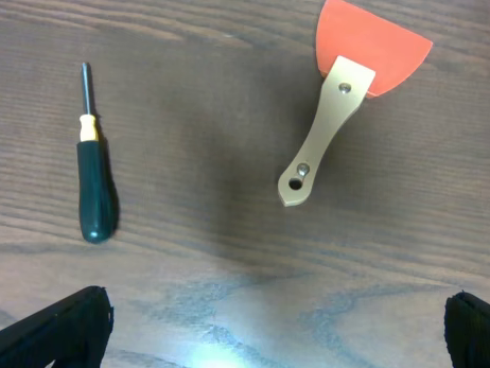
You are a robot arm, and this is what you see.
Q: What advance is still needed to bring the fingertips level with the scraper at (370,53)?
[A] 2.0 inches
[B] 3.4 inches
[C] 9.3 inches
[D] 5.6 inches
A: C
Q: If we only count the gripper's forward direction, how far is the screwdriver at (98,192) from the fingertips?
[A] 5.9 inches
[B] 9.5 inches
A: A
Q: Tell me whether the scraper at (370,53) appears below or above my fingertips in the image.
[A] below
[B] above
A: B
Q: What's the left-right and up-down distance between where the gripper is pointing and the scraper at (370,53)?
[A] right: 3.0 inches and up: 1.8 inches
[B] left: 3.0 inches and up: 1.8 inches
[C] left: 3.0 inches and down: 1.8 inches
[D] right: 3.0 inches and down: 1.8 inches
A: A
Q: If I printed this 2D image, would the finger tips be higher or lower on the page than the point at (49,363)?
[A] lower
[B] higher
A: B
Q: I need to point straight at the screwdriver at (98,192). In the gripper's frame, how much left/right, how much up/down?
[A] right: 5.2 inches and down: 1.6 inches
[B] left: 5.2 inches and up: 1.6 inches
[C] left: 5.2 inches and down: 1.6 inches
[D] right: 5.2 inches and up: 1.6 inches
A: C
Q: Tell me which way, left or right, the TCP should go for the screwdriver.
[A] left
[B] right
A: A
